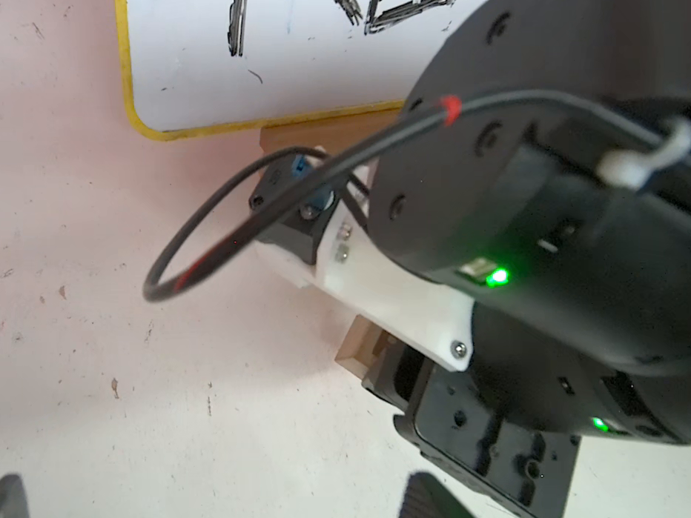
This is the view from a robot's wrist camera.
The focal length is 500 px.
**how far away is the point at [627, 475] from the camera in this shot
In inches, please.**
15.4 inches

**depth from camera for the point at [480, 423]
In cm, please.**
21.1 centimeters

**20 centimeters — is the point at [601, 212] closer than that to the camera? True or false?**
true

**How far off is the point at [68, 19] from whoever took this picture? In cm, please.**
33.8 centimeters

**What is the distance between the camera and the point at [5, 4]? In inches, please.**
12.7 inches

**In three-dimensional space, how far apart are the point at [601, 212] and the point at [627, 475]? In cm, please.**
34.7 centimeters

